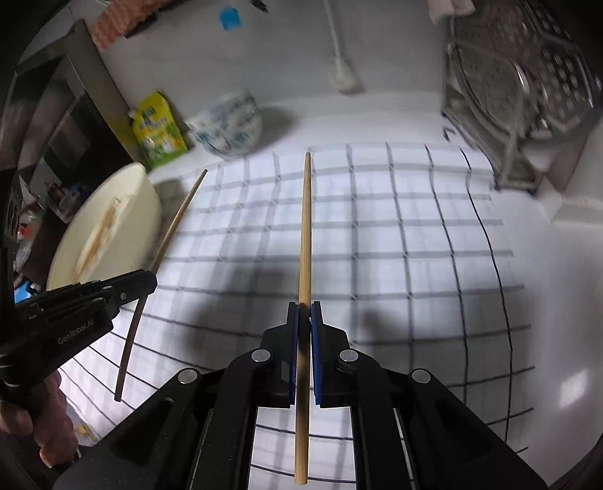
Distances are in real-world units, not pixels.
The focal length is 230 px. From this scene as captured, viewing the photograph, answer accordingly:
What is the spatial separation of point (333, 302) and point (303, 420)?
110 mm

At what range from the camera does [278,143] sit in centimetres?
36.1

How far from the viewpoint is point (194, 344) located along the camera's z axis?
20.0 centimetres

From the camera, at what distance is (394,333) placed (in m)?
0.166

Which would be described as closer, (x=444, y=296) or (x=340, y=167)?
(x=444, y=296)

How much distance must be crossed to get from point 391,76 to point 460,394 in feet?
1.515

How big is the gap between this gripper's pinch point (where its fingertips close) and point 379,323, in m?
0.077

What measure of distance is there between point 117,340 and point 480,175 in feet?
1.632

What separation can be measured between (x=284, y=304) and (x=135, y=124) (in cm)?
55.5

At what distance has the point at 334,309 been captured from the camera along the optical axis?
19.1cm

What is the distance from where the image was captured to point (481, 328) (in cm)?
14.4

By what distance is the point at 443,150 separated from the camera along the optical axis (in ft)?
0.700

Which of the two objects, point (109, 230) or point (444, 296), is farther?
point (109, 230)

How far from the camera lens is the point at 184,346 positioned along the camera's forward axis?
201 millimetres

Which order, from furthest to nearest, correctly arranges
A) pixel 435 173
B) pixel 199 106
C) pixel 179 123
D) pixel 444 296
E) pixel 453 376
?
pixel 179 123 → pixel 199 106 → pixel 435 173 → pixel 444 296 → pixel 453 376

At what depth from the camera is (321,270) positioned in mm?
213

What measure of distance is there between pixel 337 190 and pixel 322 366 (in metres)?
0.221

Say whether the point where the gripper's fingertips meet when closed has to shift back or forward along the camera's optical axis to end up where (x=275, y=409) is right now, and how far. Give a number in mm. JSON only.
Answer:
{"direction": "forward", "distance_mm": 24}

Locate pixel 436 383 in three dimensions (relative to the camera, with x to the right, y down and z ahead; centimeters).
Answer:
(4.4, 4.2, 5.9)

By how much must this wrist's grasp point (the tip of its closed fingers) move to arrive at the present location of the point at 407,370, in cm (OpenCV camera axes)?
(7.9, 5.0, 1.9)

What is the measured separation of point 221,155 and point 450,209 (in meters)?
0.340

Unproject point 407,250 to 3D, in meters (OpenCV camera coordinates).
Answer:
(0.097, -0.006, 0.201)

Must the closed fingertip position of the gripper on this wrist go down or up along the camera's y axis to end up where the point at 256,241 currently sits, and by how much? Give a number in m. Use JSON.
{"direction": "up", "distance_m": 0.053}

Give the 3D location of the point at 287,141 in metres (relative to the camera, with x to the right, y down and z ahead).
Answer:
(-0.027, -0.196, 0.357)

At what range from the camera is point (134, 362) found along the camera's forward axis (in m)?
0.198

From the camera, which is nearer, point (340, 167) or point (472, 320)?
point (472, 320)

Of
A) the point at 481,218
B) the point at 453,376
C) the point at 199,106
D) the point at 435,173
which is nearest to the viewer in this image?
the point at 453,376
